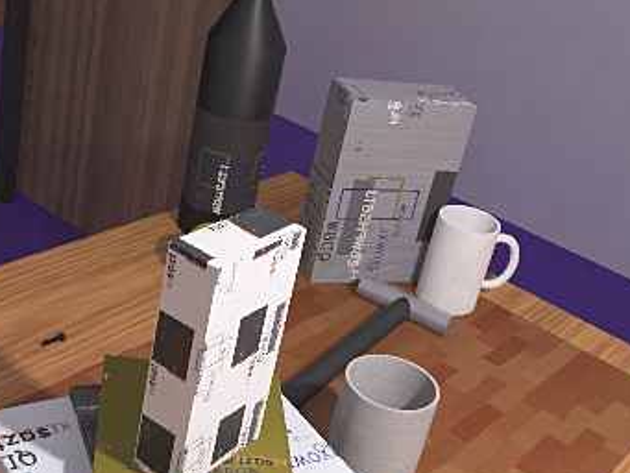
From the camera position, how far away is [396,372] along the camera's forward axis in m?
0.875

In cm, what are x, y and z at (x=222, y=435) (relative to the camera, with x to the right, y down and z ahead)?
(-6.2, 13.3, 69.3)

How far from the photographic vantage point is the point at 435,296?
3.845 feet

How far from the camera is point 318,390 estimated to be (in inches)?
38.14

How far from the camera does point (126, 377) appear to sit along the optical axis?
0.774 m

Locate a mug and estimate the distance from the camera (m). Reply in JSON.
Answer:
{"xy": [383, 431], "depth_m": 0.812}

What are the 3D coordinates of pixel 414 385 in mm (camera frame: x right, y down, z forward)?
(84, 125, 870)

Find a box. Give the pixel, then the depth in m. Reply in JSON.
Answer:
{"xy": [215, 344], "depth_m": 0.632}

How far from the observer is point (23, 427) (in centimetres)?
74.0

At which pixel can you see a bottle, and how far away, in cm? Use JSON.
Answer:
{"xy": [233, 106], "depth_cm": 112.9}

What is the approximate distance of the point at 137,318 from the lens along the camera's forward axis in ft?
3.398

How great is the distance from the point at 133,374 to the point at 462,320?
493 millimetres

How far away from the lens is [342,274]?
1.181 m

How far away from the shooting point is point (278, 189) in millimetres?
1378
